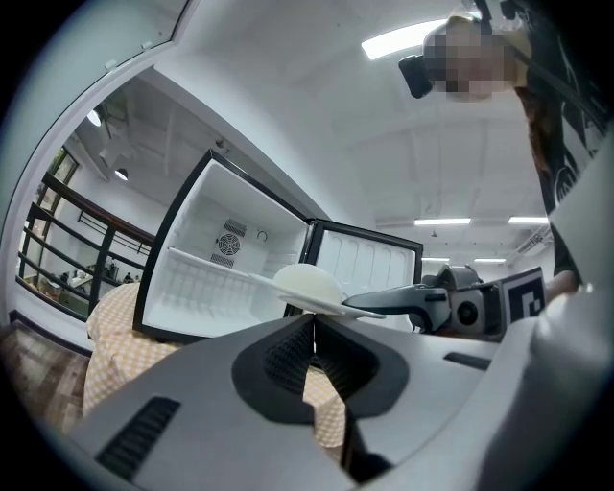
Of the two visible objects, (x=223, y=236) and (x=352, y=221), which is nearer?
(x=223, y=236)

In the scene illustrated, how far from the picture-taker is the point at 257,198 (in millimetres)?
418

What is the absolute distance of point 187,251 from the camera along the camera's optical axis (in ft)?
1.34

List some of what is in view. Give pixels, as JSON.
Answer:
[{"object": "plate", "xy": [324, 306]}]

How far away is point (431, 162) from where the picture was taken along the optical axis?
207.7 centimetres

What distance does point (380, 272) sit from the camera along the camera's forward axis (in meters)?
0.45

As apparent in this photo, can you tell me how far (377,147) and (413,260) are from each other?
107.44 inches

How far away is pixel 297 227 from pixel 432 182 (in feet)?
11.58

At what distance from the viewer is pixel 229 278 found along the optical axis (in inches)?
20.28

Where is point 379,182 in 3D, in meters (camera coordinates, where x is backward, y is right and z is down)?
(-2.923, 1.576, -1.397)

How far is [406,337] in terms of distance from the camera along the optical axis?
62 mm

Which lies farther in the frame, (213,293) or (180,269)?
(213,293)

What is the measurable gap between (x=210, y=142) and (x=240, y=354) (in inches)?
129.97

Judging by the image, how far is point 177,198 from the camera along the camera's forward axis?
243 mm

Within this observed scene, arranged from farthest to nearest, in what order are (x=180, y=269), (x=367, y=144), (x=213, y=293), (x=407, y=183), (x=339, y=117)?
(x=407, y=183), (x=367, y=144), (x=339, y=117), (x=213, y=293), (x=180, y=269)

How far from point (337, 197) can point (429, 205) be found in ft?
8.40

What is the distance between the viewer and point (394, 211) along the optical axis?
355.9 cm

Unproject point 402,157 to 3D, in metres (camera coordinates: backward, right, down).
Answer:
(-2.241, 1.778, -1.664)
